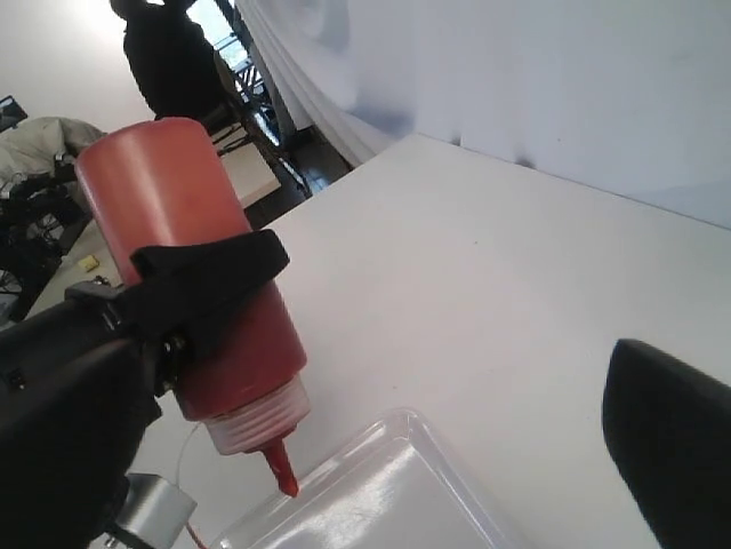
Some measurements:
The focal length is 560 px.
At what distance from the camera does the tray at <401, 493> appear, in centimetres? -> 38.6 centimeters
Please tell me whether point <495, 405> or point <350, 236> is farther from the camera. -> point <350, 236>
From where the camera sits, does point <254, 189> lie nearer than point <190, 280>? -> no
